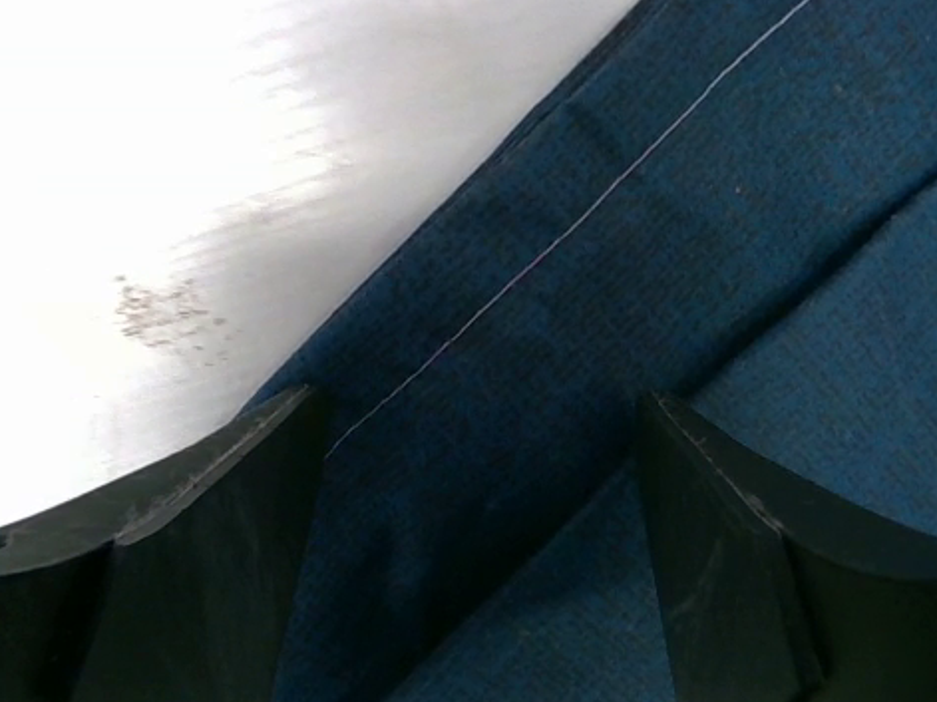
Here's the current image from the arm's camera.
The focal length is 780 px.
Which way is the cloth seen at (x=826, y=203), left or right of the gripper jaws?

right

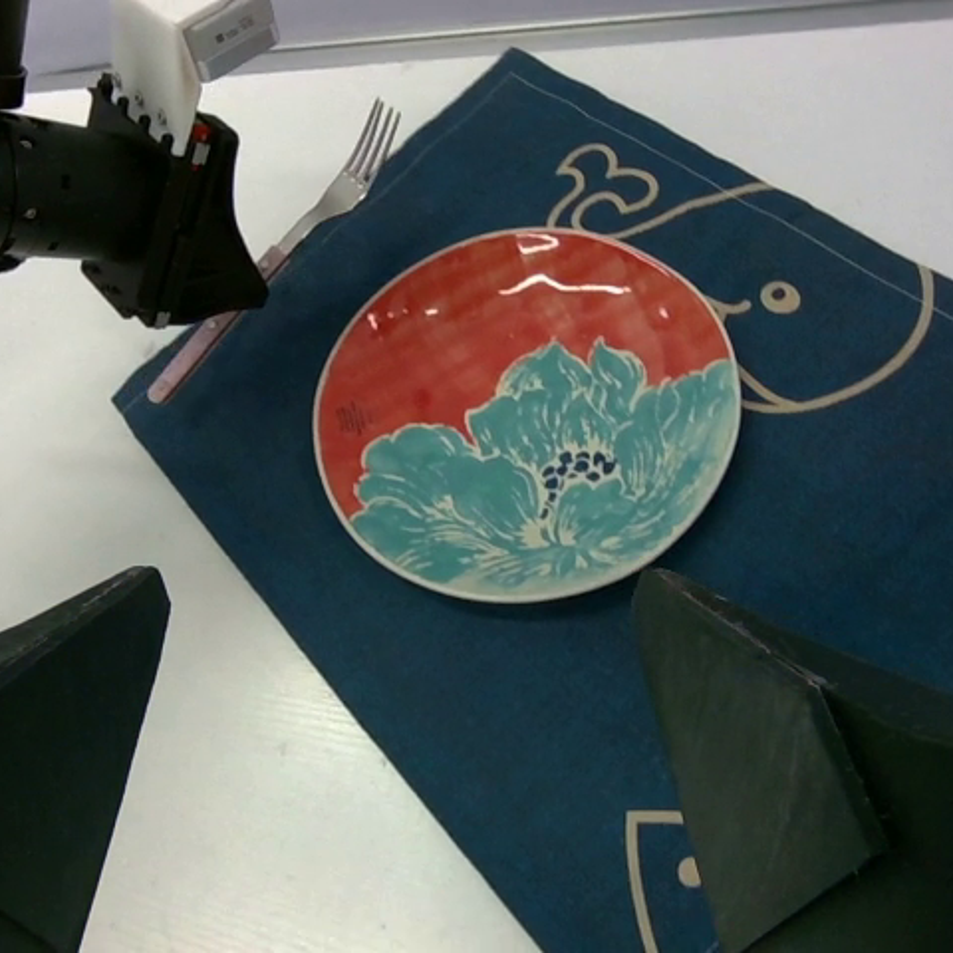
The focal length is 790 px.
Which way is the plate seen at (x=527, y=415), left or right of the gripper jaws?

right

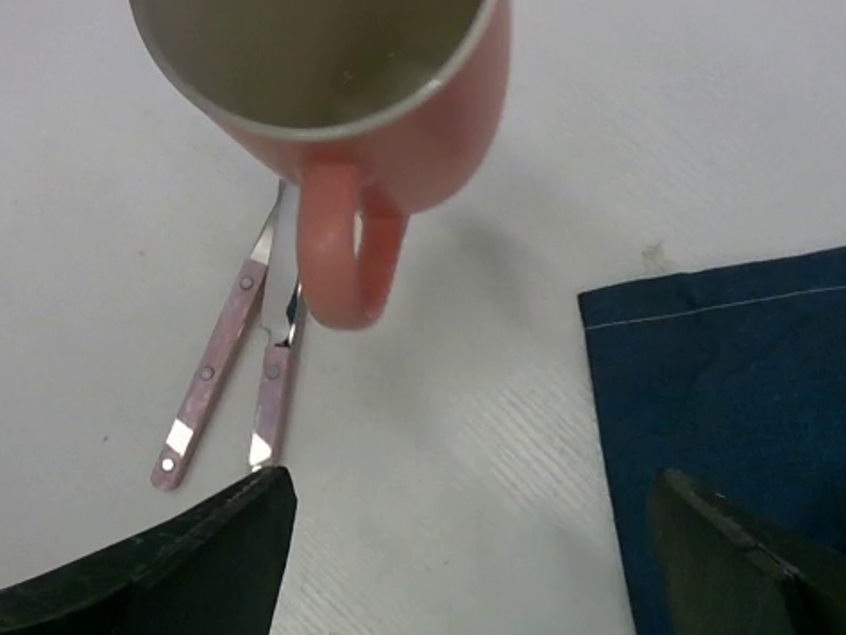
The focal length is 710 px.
Which way is the dark blue placemat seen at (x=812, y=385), left or right of the gripper jaws?

right

